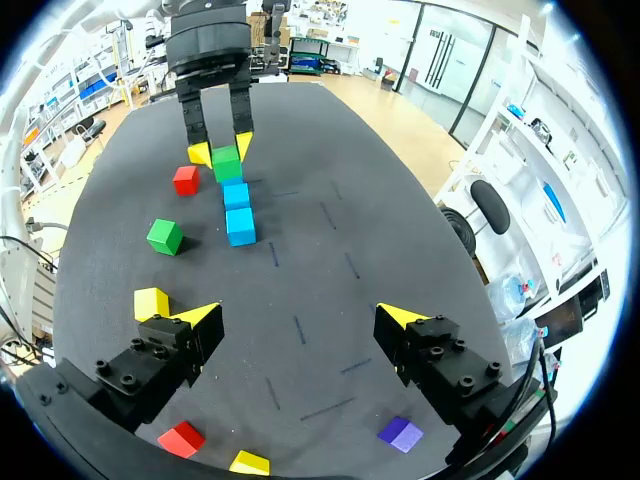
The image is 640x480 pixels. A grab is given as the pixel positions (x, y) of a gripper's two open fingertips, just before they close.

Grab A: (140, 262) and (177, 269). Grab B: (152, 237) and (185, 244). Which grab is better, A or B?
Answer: B

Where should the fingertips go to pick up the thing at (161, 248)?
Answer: [[157, 266], [176, 218]]

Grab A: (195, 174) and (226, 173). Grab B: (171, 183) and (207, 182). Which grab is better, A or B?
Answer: B

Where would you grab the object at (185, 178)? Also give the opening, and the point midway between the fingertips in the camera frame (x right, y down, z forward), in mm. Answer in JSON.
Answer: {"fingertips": [[171, 185], [207, 184]], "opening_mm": 62, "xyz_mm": [-173, -71, 269]}

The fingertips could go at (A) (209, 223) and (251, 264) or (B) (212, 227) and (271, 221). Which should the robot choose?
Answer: B

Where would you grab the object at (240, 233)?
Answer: [[221, 235], [263, 228]]

